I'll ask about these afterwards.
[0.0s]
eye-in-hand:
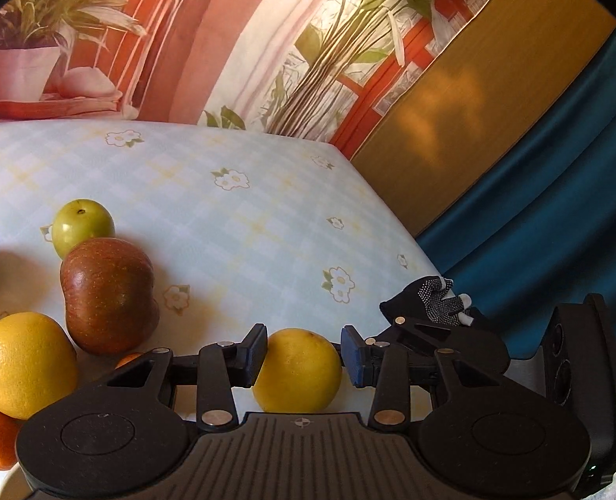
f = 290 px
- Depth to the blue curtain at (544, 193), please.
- About 50.6cm.
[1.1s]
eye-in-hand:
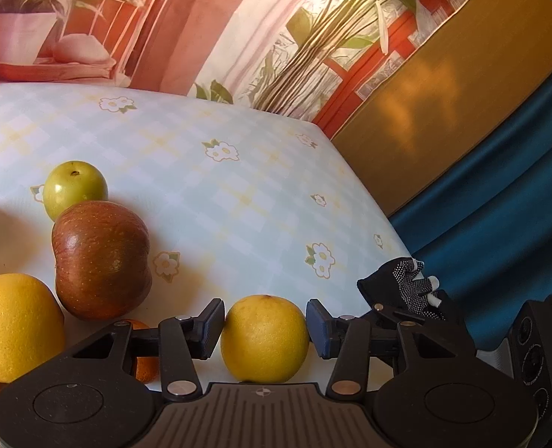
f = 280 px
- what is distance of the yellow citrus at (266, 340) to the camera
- About 14.0cm.
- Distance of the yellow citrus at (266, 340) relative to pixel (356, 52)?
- About 55.8cm.
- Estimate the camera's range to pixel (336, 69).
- About 50.1cm.
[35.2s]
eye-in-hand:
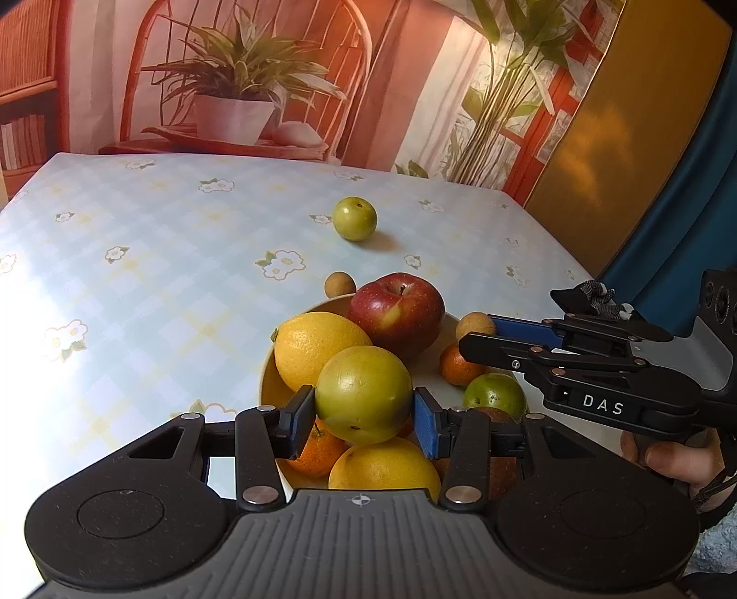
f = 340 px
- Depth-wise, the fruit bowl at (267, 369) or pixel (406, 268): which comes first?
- The fruit bowl at (267, 369).
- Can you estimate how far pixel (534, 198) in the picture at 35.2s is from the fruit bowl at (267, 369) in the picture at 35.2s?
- About 83.4cm.
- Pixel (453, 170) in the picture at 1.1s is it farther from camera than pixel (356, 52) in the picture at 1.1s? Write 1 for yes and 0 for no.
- 1
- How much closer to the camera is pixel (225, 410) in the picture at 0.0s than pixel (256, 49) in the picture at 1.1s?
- 35.3cm.
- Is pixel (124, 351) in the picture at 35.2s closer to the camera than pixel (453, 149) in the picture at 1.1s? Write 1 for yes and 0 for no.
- 1
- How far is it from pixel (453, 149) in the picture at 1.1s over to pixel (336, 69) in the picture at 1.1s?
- About 39.9cm.
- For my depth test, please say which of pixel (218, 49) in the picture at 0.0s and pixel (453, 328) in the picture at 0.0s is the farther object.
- Pixel (218, 49) in the picture at 0.0s.
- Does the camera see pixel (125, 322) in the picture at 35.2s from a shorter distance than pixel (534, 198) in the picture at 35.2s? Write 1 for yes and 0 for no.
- 1
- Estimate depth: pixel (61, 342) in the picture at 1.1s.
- About 9.6cm.
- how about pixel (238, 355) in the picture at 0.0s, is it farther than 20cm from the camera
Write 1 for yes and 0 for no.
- 0
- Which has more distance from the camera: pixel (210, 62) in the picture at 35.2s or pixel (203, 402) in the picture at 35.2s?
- Pixel (210, 62) in the picture at 35.2s.
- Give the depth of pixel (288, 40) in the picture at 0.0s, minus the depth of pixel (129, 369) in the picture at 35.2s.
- 18.9cm.
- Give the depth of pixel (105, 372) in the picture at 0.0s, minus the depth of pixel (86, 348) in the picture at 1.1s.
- 6.6cm.
